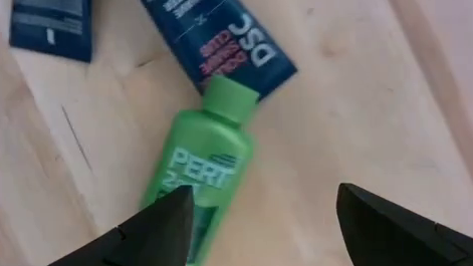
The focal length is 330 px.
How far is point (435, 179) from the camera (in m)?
0.15
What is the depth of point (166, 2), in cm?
14.0
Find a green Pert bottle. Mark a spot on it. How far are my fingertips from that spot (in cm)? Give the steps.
Where the fingertips would meet: at (273, 202), depth: about 10.9 cm
Green Pert bottle: at (208, 149), depth: about 13.6 cm
Forward = object depth - fingertip depth = 13.6 - 10.9 = 2.7 cm
Right of the fingertips: about -2.4 cm
Down from the fingertips: about -1.8 cm
Straight-line distance = sqrt(forward^2 + right^2 + down^2) = sqrt(2.7^2 + (-2.4)^2 + (-1.8)^2) = 4.0 cm
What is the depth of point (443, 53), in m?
0.15
